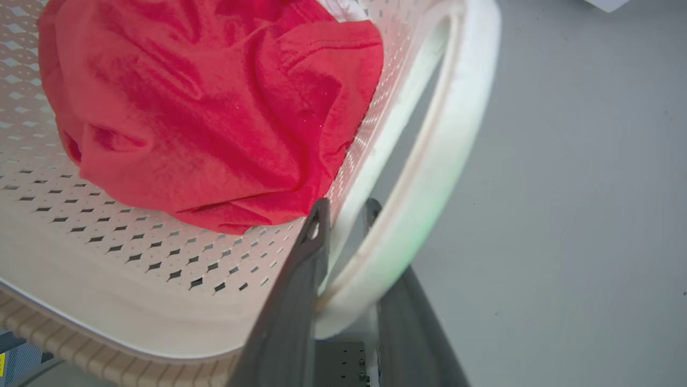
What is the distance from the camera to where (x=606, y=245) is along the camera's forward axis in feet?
1.260

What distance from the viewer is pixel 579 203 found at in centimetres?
39.4

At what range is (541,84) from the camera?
0.402 m

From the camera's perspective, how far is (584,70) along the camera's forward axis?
1.319ft

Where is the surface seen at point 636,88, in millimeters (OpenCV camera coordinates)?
(473, -162, 400)

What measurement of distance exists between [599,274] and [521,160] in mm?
205

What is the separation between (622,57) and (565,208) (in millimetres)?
266

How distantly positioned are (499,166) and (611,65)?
25.2cm

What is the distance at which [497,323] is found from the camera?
1.220 ft

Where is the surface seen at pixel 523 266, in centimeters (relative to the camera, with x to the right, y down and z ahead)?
(26.5, 11.2, 38.1)

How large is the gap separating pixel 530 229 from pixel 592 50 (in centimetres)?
30.3

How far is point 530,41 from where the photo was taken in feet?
1.324

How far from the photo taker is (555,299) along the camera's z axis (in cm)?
37.7

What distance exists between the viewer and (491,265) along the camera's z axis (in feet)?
1.246

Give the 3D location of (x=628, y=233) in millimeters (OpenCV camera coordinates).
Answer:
(440, 67, 386)

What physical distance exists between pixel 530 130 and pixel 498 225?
15.5 centimetres

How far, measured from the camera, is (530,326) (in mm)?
374

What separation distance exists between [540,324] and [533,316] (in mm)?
16
